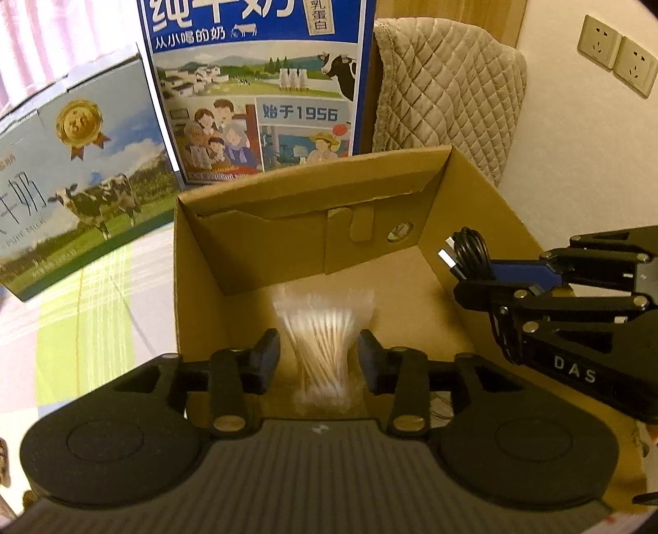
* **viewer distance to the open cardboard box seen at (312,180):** 20 centimeters
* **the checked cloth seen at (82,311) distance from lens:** 26 centimeters
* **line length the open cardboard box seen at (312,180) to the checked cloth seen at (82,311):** 28 centimeters
